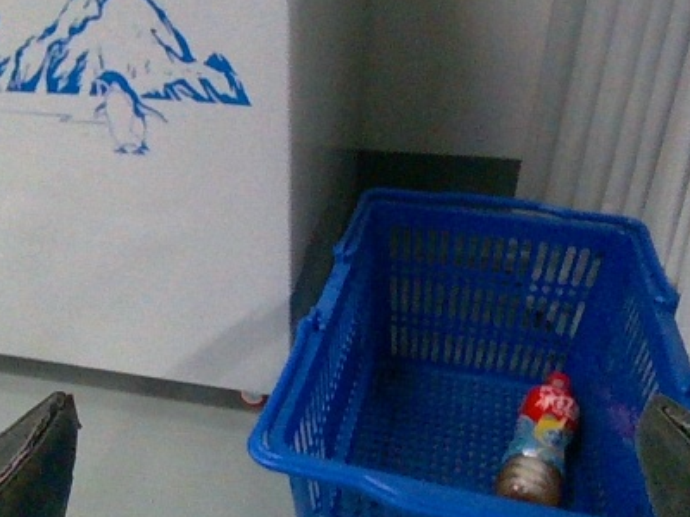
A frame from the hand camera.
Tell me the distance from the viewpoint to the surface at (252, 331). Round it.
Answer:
I'd estimate 73 cm.
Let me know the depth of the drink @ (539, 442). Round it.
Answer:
I'd estimate 73 cm.
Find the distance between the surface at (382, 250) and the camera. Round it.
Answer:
It's roughly 83 cm from the lens.
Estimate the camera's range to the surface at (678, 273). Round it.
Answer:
Its depth is about 64 cm.
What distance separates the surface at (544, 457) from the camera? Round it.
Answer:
The camera is 71 cm from the surface at (544, 457).
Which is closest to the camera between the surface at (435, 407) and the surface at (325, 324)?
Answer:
The surface at (325, 324) is in front.
